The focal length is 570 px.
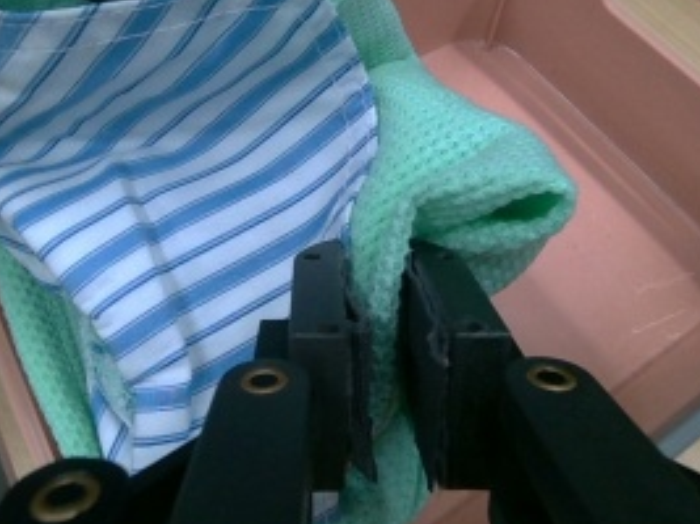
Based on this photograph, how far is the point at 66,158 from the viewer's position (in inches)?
4.72

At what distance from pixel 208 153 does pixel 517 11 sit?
0.221 m

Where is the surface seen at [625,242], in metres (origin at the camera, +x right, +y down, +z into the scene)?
(0.116, -0.008, 0.244)

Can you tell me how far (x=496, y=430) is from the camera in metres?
0.073

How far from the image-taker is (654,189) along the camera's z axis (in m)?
0.254

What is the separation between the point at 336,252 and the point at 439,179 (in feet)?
0.065

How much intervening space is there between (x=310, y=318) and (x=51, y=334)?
3.30 inches

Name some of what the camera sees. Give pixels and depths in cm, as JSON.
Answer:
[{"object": "cloth", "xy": [153, 155], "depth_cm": 10.5}]

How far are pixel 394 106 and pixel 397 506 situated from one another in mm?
67

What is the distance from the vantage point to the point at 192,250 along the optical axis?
0.099 m

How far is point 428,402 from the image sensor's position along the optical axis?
7.9 cm

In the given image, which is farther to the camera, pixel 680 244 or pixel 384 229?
pixel 680 244

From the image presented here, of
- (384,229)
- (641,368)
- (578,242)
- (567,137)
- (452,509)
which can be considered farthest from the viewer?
(567,137)

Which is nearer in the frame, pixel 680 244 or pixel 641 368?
pixel 641 368

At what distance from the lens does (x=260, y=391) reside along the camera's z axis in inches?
2.54

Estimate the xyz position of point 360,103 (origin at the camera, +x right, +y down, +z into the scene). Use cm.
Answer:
(0.2, -2.9, 10.4)

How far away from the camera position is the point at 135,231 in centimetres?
10.5

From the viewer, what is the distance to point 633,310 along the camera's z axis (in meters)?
0.231
